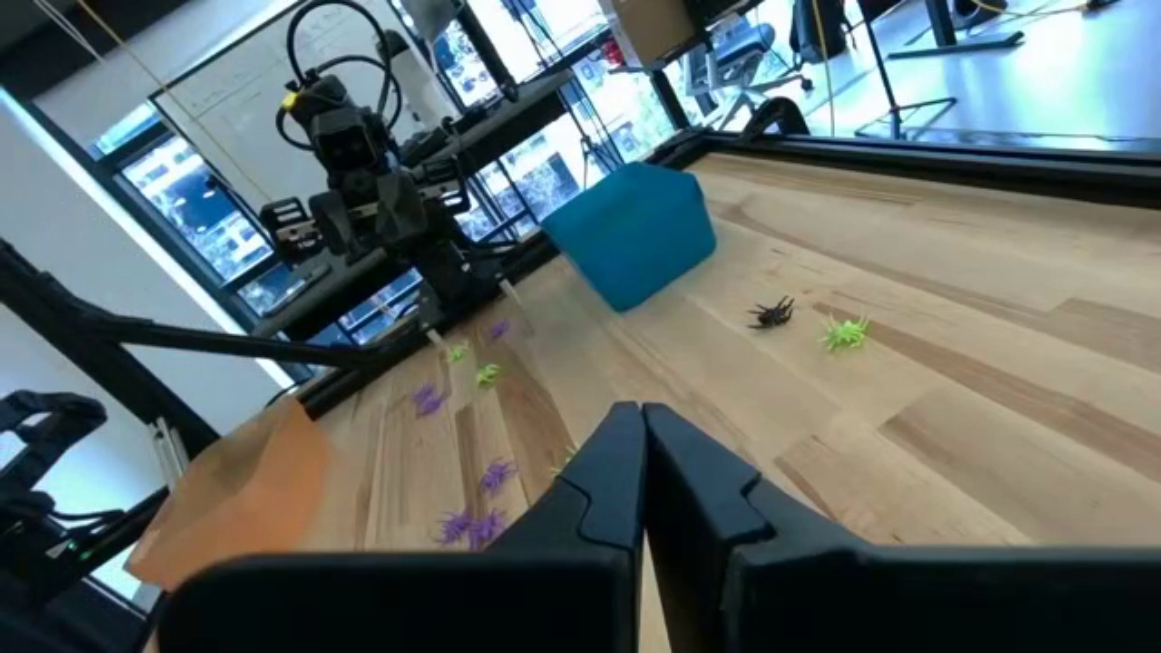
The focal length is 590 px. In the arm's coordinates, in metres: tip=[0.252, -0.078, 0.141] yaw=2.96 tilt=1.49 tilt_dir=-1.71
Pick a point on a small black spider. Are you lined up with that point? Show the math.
Small black spider: pixel (771, 318)
Going straight down, the gripper lands: below the image
Error right in the image ≈ 0.044 m
Error up in the image ≈ 0.265 m
Image right, in the arm's axes = (cos(yaw), sin(yaw)) = (cos(2.96), sin(2.96)) = (-0.984, 0.181)
Image up, in the arm's axes = (-sin(yaw), cos(yaw)) = (-0.181, -0.984)
Move = error right × image right + error up × image up = 0.044 × (-0.984, 0.181) + 0.265 × (-0.181, -0.984) = (-0.091, -0.253) m
Goal = tip + move = (0.252, -0.078) + (-0.091, -0.253) = (0.161, -0.331) m
Distance to move = √((-0.091)² + (-0.253)²) = 0.269 m
Lined up (within 0.02 m)? 0.269 ≥ 0.02, so no
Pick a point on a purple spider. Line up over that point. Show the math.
Purple spider: pixel (481, 526)
Going straight down, the gripper lands: below the image
Error right in the image ≈ -0.181 m
Error up in the image ≈ 0.195 m
Image right, in the arm's axes = (cos(yaw), sin(yaw)) = (cos(2.96), sin(2.96)) = (-0.984, 0.181)
Image up, in the arm's axes = (-sin(yaw), cos(yaw)) = (-0.181, -0.984)
Move = error right × image right + error up × image up = -0.181 × (-0.984, 0.181) + 0.195 × (-0.181, -0.984) = (0.143, -0.225) m
Goal = tip + move = (0.252, -0.078) + (0.143, -0.225) = (0.395, -0.303) m
Distance to move = √(0.143² + (-0.225)²) = 0.267 m
Lined up already (within 0.02 m)? 0.267 ≥ 0.02, so no
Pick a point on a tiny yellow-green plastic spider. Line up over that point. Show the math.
Tiny yellow-green plastic spider: pixel (844, 334)
Going straight down, the gripper lands: below the image
Error right in the image ≈ 0.074 m
Error up in the image ≈ 0.216 m
Image right, in the arm's axes = (cos(yaw), sin(yaw)) = (cos(2.96), sin(2.96)) = (-0.984, 0.181)
Image up, in the arm's axes = (-sin(yaw), cos(yaw)) = (-0.181, -0.984)
Move = error right × image right + error up × image up = 0.074 × (-0.984, 0.181) + 0.216 × (-0.181, -0.984) = (-0.112, -0.199) m
Goal = tip + move = (0.252, -0.078) + (-0.112, -0.199) = (0.140, -0.277) m
Distance to move = √((-0.112)² + (-0.199)²) = 0.228 m
Lined up already (within 0.02 m)? 0.228 ≥ 0.02, so no
